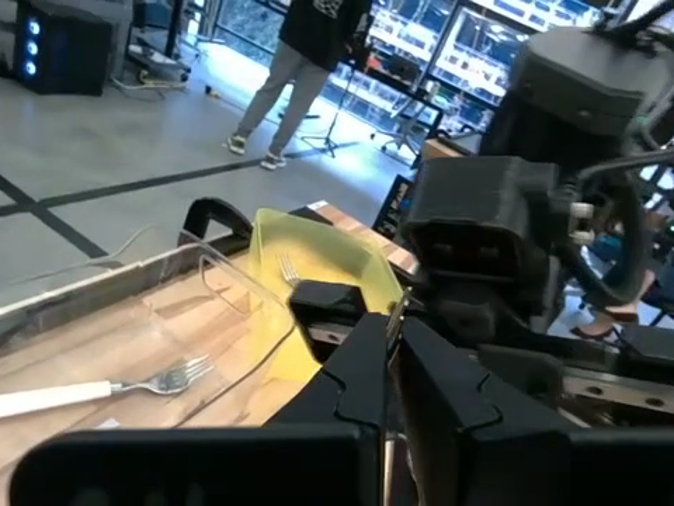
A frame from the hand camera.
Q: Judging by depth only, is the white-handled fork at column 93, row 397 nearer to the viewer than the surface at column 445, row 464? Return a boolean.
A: false
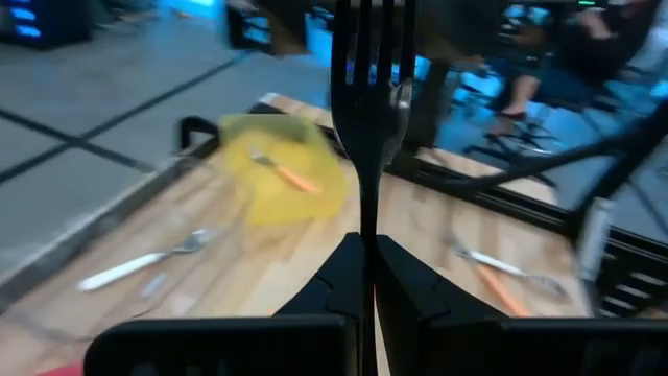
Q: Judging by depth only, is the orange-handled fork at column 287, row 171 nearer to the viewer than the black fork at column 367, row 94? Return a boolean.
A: false
